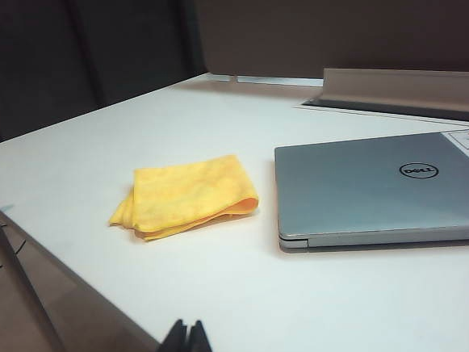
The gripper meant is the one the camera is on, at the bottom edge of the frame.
jaw tip to the rag at pixel x=188, y=196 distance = 363 mm
gripper tip distance to the laptop at pixel x=373, y=190 = 348 mm
